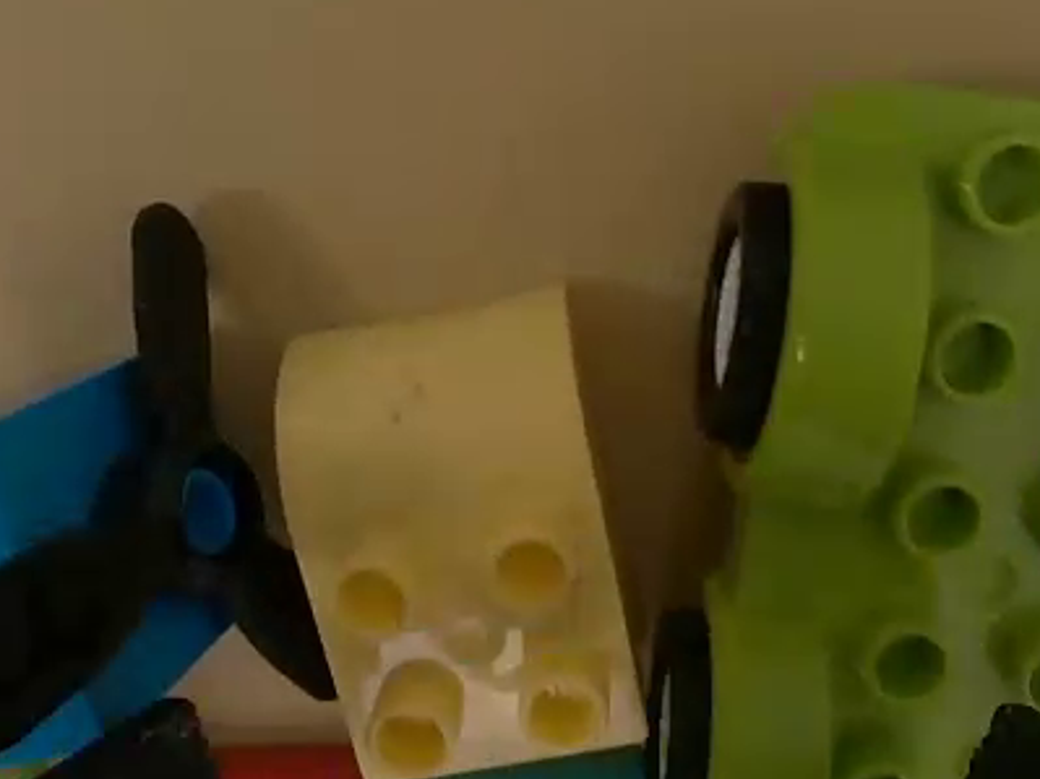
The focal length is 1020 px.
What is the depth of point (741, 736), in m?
0.101
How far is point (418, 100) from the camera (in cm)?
11.3
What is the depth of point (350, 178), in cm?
11.5
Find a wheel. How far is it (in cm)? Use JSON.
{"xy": [746, 306], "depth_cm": 9.2}
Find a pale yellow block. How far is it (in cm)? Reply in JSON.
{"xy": [444, 511], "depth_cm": 10.5}
